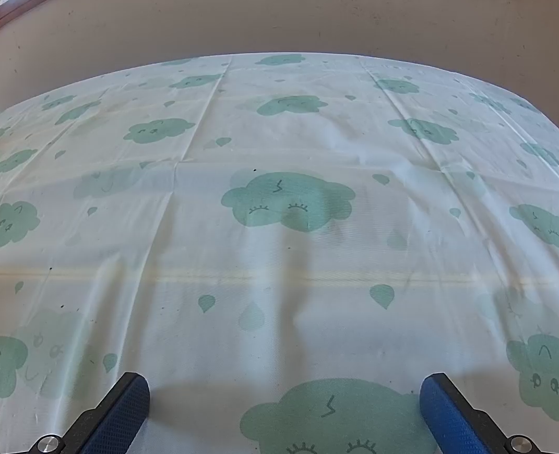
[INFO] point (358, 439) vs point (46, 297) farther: point (46, 297)
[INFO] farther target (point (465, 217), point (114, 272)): point (465, 217)
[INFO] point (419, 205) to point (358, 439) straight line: 0.14 meters
